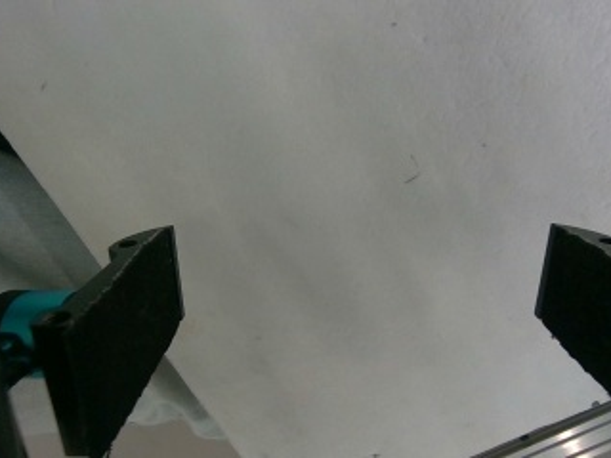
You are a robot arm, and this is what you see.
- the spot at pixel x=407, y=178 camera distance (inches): 4.8
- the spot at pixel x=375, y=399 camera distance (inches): 5.7
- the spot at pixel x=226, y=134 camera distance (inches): 4.8
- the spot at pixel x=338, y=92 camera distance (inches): 4.7
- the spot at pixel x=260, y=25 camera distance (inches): 4.5
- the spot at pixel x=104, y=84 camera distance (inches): 4.6
